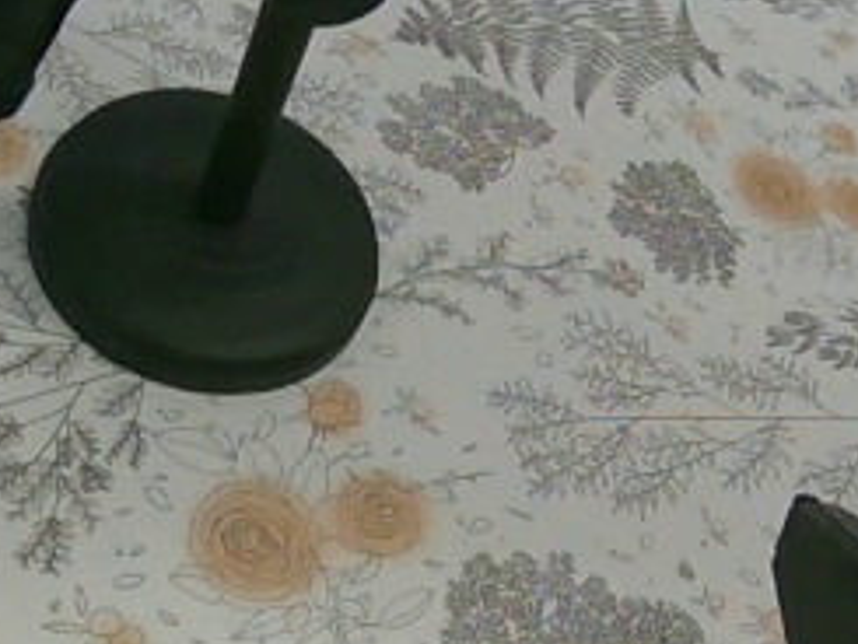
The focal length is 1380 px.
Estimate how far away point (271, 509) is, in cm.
41.1
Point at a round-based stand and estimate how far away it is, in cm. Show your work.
Location: (215, 309)
Opposite edges: (35, 185), (369, 302)
Span in the image = √((369 - 35)² + (302 - 185)²) = 354 px
True span ≈ 11.2 cm
Distance from the camera = focal length · true span / span in the image = 1380 · 11.2 / 354 = 43.7 cm
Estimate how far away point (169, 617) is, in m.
0.382
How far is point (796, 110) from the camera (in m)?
0.604
